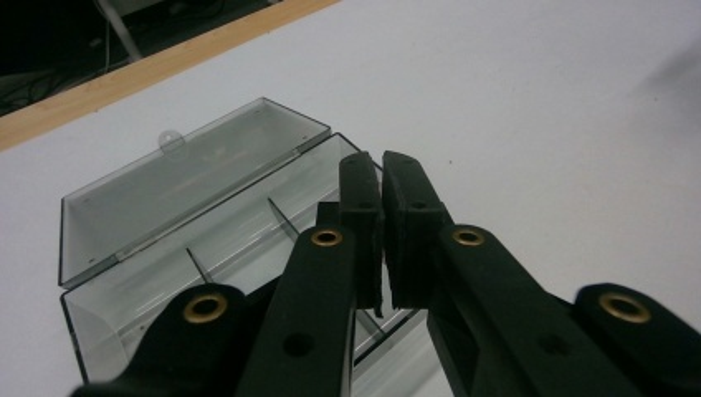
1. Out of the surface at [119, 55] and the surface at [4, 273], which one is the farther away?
The surface at [119, 55].
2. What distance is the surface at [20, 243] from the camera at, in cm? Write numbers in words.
Twenty-six centimetres.
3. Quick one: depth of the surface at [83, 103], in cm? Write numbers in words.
Thirty-nine centimetres.
